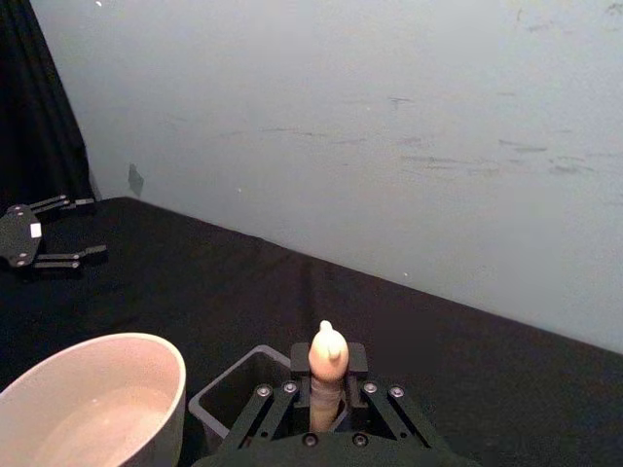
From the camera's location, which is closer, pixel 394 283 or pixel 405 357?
pixel 405 357

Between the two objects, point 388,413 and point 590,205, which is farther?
point 590,205

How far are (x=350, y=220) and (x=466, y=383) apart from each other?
235mm

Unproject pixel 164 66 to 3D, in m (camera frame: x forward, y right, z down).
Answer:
(0.609, -0.231, -0.268)

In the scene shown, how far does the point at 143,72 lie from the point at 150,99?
45mm

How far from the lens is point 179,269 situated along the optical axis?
1.796 feet

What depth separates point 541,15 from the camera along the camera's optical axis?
0.30 meters

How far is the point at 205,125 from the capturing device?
23.72 inches

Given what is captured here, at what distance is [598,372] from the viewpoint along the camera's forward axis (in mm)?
329

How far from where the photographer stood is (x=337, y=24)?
0.40 meters

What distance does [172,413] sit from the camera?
244mm

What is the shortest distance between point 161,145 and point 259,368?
59.5 cm

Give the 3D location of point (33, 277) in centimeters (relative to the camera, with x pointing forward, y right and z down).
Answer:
(35.0, -25.4, 4.1)

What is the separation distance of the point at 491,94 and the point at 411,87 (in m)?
0.08

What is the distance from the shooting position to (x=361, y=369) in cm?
14.3

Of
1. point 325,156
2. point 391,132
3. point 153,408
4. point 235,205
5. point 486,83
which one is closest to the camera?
point 153,408

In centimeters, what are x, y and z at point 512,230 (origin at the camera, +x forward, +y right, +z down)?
(37.2, 19.8, -0.4)

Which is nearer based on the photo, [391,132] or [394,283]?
[391,132]

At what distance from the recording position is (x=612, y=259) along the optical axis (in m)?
0.33

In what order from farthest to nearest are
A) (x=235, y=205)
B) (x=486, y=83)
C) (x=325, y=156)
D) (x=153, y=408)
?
1. (x=235, y=205)
2. (x=325, y=156)
3. (x=486, y=83)
4. (x=153, y=408)

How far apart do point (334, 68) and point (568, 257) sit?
0.998 ft

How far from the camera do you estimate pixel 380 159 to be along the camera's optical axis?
0.43 metres

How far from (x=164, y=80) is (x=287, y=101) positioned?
0.865ft
